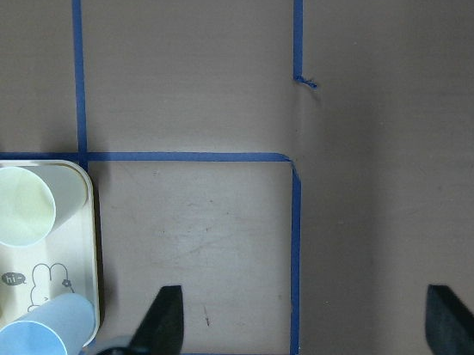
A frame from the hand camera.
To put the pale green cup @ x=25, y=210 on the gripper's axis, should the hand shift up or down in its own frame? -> down
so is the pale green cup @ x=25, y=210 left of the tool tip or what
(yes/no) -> yes
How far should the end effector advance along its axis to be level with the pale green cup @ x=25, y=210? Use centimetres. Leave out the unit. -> 27
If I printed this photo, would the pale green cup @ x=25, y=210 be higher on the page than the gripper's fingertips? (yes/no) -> yes
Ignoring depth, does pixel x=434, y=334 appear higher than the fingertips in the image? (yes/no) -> no
